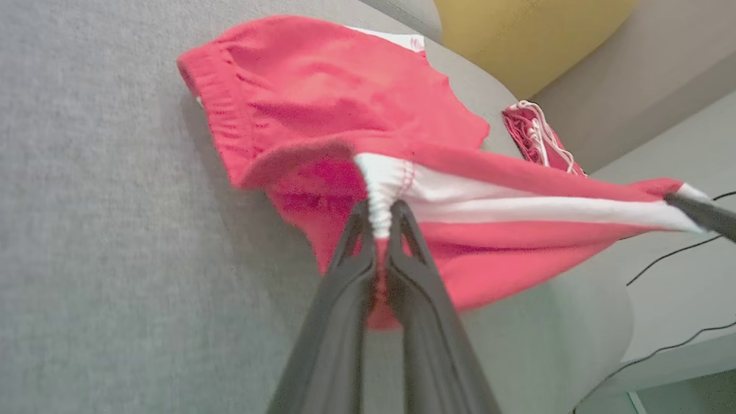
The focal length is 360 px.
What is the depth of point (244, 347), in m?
0.149
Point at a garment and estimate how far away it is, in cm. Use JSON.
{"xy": [505, 207], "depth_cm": 14.7}
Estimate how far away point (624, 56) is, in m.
0.832
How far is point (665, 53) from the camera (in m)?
0.780
